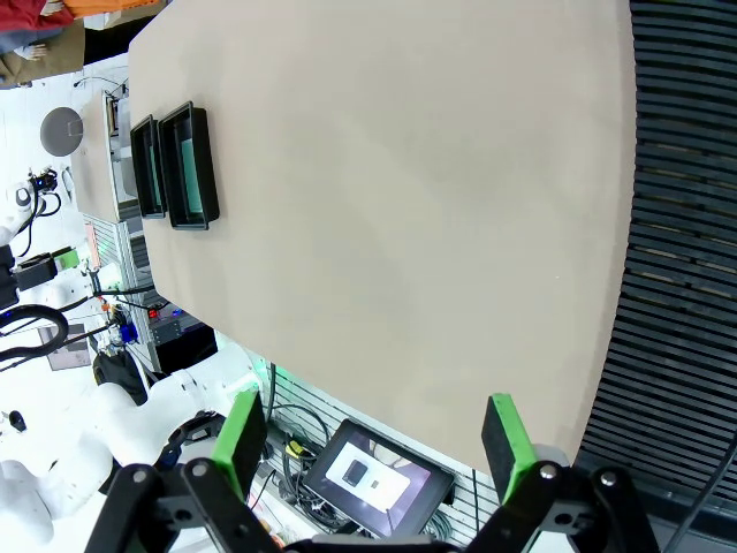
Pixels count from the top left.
Identify whichever of the spot at (x=673, y=22) and the spot at (x=218, y=191) lies farther from the camera.

The spot at (x=218, y=191)

Please give distance of the spot at (x=681, y=136) from the spot at (x=182, y=120).

64.6 cm

How far from the spot at (x=305, y=176) is the spot at (x=396, y=402)?

26.1 cm

What's the range from the camera to the spot at (x=305, y=176)?

42.5 cm

How far does the camera sit from the spot at (x=182, y=120)?

57.5 cm

When you look at this photo, can you tell me which of the two, the spot at (x=396, y=402) or the spot at (x=681, y=136), is positioned farther away from the camera that took it?

The spot at (x=396, y=402)

